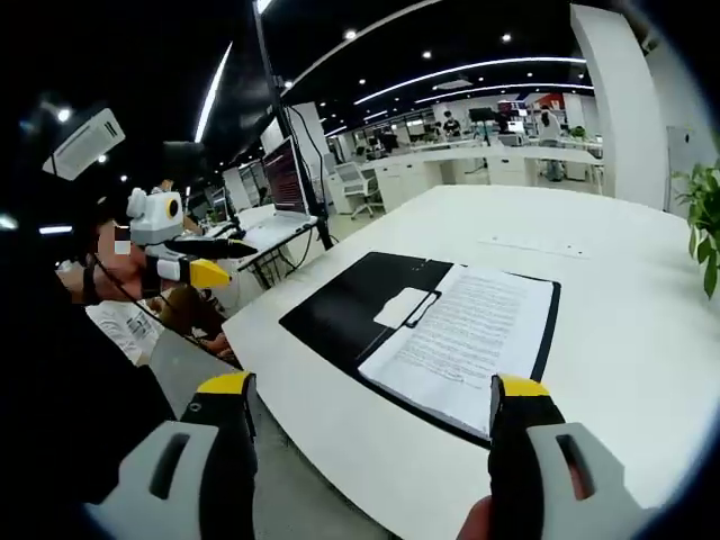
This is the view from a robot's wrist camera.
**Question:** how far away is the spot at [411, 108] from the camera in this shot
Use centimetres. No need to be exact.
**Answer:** About 484 centimetres

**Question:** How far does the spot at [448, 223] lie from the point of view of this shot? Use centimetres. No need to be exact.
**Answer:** About 70 centimetres

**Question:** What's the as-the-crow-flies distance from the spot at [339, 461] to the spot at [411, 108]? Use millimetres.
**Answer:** About 6483 millimetres

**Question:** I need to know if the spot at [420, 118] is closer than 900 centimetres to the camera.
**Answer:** Yes

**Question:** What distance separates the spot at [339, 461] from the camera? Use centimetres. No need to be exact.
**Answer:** About 21 centimetres

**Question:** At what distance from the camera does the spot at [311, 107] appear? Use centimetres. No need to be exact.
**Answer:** About 402 centimetres

